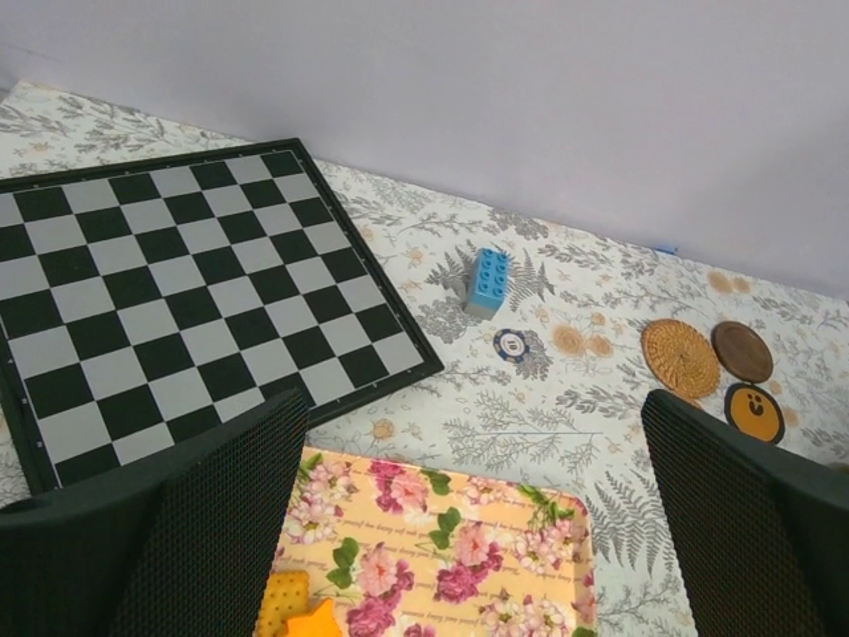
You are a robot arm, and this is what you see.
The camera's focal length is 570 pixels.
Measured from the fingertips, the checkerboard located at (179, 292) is 16.7 inches away.
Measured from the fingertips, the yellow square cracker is 13.0 inches away.
